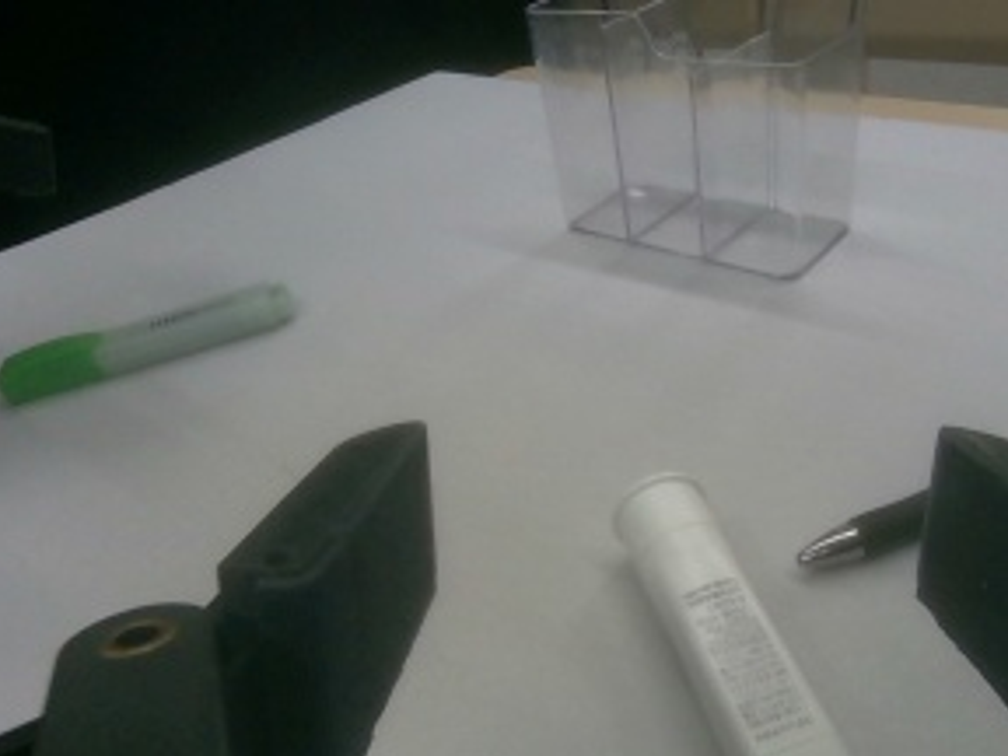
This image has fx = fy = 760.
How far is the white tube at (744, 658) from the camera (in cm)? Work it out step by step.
Actual span: about 2.2 cm
Edges: (692, 684), (783, 639)
Apparent span = sqrt((783 - 692)^2 + (684 - 639)^2) = 102 px
Distance from the camera = focal length * actual span / apparent span = 760 * 2.2 / 102 = 16.4 cm
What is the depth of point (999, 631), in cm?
8.2
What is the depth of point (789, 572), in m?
0.204
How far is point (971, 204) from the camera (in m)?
0.350
